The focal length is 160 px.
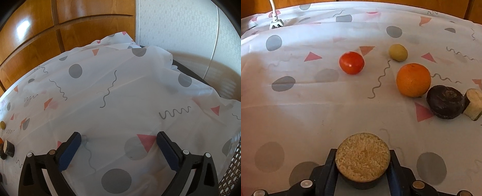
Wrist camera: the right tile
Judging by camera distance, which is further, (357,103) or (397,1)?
(397,1)

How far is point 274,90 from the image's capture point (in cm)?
17.2

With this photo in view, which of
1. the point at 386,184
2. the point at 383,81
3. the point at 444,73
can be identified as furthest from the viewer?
the point at 444,73

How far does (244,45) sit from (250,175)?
9.42 inches

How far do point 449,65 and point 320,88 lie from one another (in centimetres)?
20.5

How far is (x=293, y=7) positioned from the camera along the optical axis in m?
0.345

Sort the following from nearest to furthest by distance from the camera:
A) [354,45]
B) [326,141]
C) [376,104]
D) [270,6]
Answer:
[326,141], [376,104], [354,45], [270,6]

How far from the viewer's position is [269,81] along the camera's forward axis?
0.183 m

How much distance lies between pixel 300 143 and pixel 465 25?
0.501m

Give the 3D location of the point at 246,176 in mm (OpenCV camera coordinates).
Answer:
(-102, 66, 101)

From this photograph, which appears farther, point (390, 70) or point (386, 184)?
point (390, 70)

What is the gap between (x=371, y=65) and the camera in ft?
0.700

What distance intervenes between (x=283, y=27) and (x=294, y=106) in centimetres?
18.1

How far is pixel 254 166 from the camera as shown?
0.355 feet

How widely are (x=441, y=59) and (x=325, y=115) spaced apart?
211 millimetres

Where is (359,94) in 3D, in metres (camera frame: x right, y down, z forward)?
(-0.002, -0.003, 0.173)

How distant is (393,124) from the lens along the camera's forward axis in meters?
0.148

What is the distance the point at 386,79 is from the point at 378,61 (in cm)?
4.1

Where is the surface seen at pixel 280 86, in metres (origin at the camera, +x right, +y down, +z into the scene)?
(-0.098, -0.015, 0.176)

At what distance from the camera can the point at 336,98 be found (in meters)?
0.168

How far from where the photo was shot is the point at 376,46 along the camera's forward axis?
0.821 ft

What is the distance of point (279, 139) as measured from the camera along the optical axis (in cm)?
13.0

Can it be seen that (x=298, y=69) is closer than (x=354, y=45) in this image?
Yes
